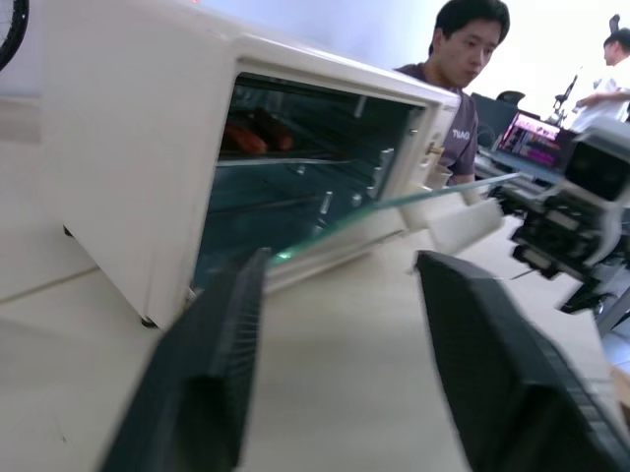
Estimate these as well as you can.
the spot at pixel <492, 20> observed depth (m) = 0.922
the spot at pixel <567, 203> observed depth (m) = 0.282
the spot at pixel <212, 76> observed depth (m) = 0.170
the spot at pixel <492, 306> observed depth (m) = 0.071
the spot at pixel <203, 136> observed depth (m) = 0.181
